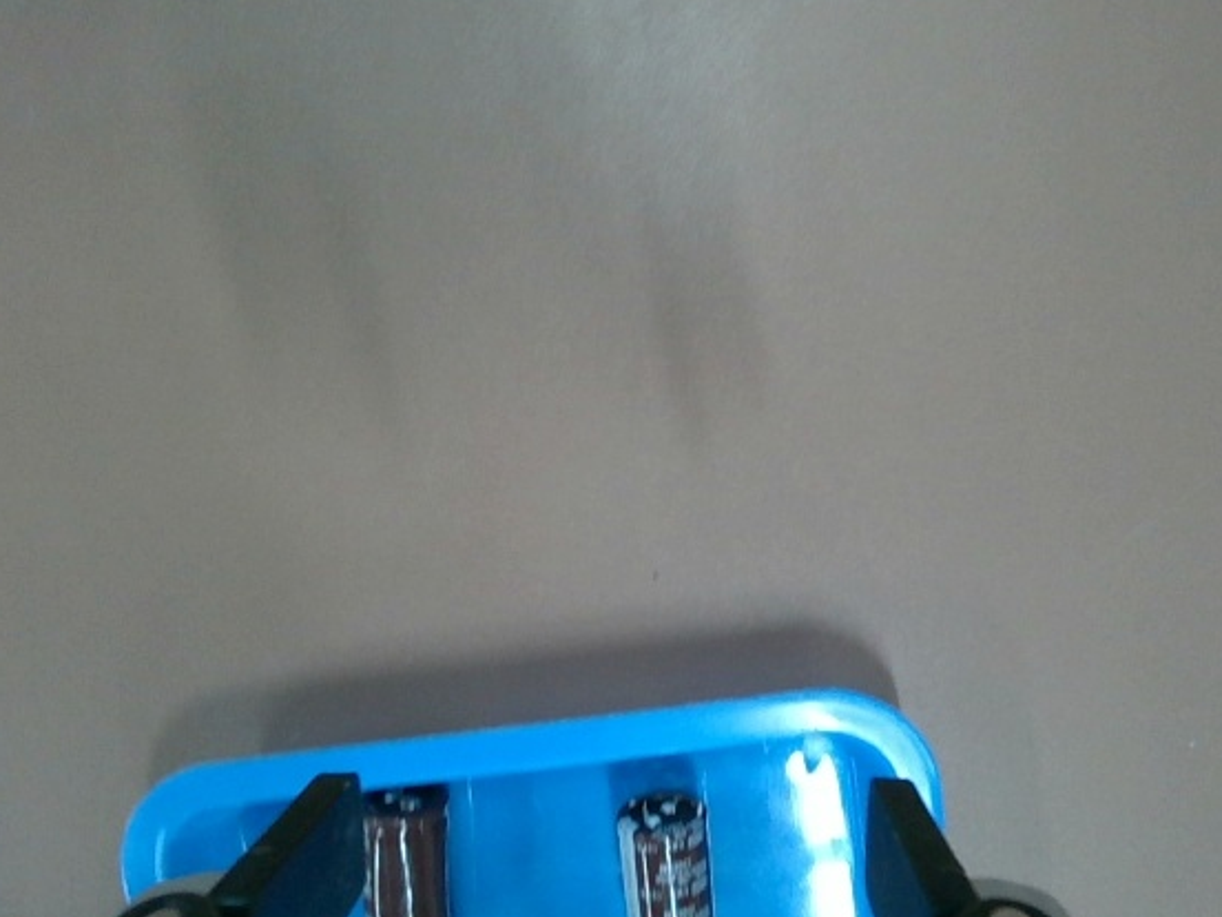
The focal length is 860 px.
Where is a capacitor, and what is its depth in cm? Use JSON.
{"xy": [665, 842], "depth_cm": 27.0}
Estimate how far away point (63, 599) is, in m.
0.294
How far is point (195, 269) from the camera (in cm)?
27.8
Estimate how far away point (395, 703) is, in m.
0.297
